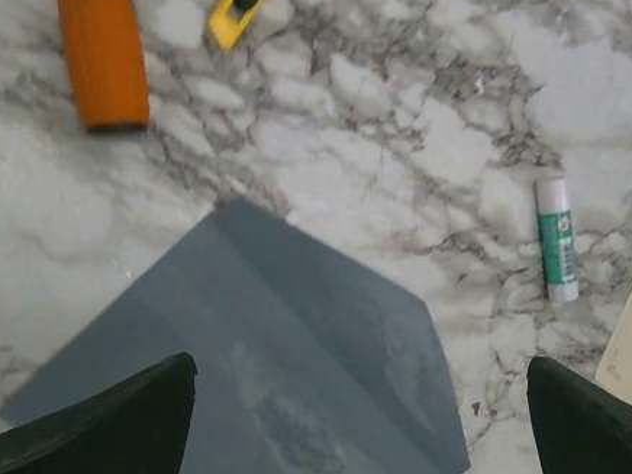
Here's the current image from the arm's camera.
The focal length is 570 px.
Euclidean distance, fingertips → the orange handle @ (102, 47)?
15.0 cm
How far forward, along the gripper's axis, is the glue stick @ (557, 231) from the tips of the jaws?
18.7 cm
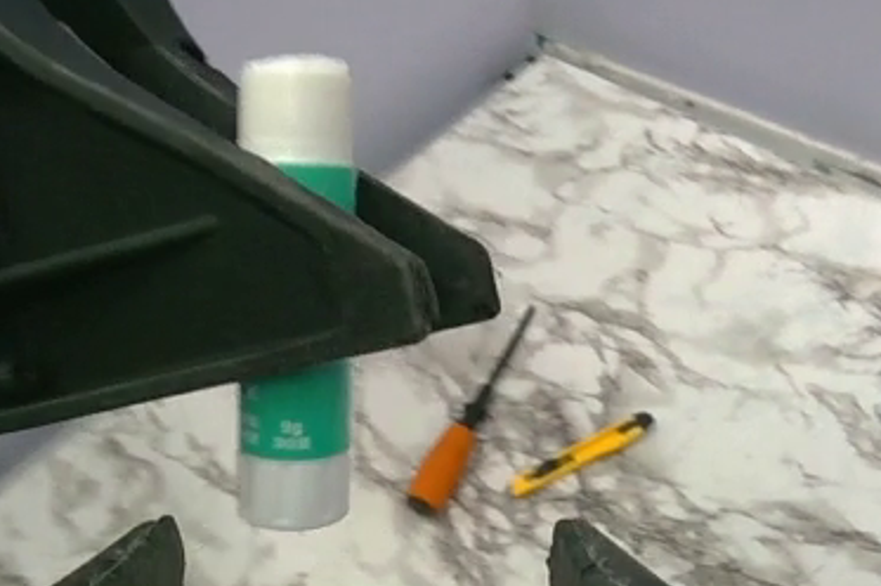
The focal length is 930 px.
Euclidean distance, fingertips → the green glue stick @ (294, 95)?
7.0 cm
